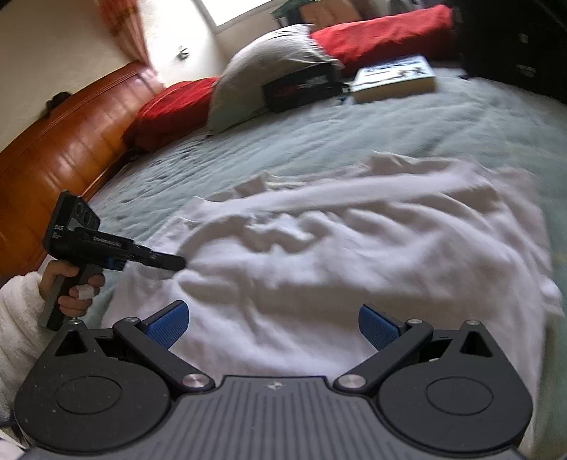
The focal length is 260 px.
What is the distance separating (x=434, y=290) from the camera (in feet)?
0.447

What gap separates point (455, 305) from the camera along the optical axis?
12.6cm

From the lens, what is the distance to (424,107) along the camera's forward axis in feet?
1.187

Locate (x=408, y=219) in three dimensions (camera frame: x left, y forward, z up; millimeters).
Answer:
(-95, 187, 9)

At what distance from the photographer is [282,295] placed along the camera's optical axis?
20.1 cm

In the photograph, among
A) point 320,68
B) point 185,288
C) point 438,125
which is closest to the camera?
point 185,288

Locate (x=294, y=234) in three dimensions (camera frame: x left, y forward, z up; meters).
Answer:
(-0.009, 0.235, -0.004)

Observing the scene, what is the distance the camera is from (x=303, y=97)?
1.983 ft

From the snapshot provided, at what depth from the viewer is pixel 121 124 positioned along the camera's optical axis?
4.063ft

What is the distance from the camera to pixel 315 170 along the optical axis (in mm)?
337

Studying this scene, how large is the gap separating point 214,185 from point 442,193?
0.366 m

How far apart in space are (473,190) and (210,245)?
0.271m

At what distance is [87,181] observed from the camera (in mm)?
1059

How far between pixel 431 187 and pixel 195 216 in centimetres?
29.5

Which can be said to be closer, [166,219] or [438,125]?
[438,125]

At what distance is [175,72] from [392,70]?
1.905 m

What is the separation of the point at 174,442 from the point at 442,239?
0.580 ft

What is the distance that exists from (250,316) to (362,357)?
0.098m

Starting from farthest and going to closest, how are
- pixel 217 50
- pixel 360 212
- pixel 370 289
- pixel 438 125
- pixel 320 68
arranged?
pixel 217 50 → pixel 320 68 → pixel 438 125 → pixel 360 212 → pixel 370 289

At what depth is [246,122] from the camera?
698mm

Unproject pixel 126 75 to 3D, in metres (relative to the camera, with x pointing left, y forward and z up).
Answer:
(0.990, 1.270, 1.012)

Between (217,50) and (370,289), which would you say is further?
(217,50)

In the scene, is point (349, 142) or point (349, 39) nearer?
point (349, 142)
